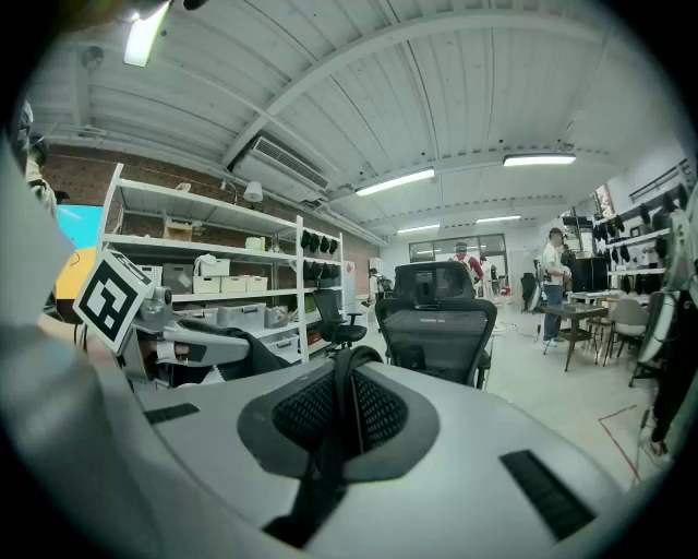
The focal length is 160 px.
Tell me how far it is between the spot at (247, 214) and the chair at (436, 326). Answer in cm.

Approx. 192.5 cm

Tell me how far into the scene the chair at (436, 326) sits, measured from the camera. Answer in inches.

Approx. 25.3 in

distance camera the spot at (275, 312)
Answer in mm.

Approx. 1737 mm

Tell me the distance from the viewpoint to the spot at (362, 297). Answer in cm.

Approx. 395.0 cm

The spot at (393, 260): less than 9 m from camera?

Yes

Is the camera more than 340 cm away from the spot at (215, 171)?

No

